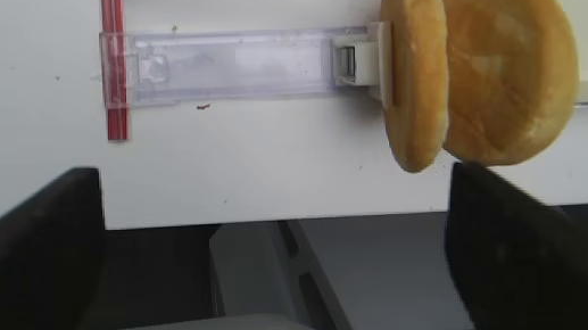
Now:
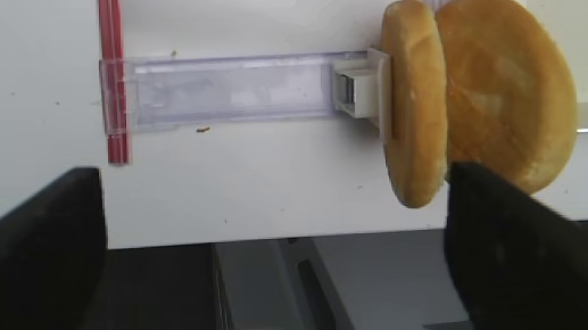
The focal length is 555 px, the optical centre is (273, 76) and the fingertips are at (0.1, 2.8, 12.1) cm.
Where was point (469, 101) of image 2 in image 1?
[469, 65]
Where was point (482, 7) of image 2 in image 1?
out of view
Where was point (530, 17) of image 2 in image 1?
out of view
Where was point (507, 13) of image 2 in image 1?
out of view
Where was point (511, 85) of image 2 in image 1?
[511, 42]
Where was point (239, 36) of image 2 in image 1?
[240, 12]
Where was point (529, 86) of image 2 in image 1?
[529, 40]
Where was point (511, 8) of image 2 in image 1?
out of view
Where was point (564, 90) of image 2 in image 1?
[565, 41]
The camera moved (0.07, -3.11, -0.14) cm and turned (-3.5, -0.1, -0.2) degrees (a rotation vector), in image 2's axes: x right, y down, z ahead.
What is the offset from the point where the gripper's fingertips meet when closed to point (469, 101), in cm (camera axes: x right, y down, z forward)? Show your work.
Match in image 1: (469, 65)
Lens distortion: small
Corrected for the turn = (469, 65) rotated by (3.5, 0.1, 0.2) degrees = (471, 32)
Disparity in y = 32 - 101 = -69 px
Pixels from centre = 32 - 76 = -44 px
Depth = (focal length * move down - pixels from centre * move ahead) / disparity = (555 * (-3.11) - (-44) * (-0.14)) / (-69) = (-1726.05 - 6.16) / (-69) = -1732.21 / (-69) = 25.1 cm
Right of the camera = (x - centre x) * depth / focal length = (469 - 273) * 25.1 / 555 = 8.9 cm
Down from the camera = (y - centre y) * depth / focal length = (101 - 76) * 25.1 / 555 = 1.1 cm
From the fingertips = (right, down, depth) - fingertips = (8.9, 1.1, 25.1) - (0.1, 2.8, 12.1) = (8.8, -1.7, 13.0) cm
Between the fingers? no
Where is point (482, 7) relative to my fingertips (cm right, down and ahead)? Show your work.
Match in image 1: out of view, so can't triangulate
Estimated depth: about 24.3 cm
Right of the camera = (x - centre x) * depth / focal length = (482 - 273) * 24.3 / 555 = 9.2 cm
Down from the camera = (y - centre y) * depth / focal length = (7 - 76) * 24.3 / 555 = -3.0 cm
From the fingertips = (right, down, depth) - fingertips = (9.2, -3.0, 24.3) - (0.1, 2.8, 12.1) = (9.1, -5.8, 12.2) cm
Between the fingers? no
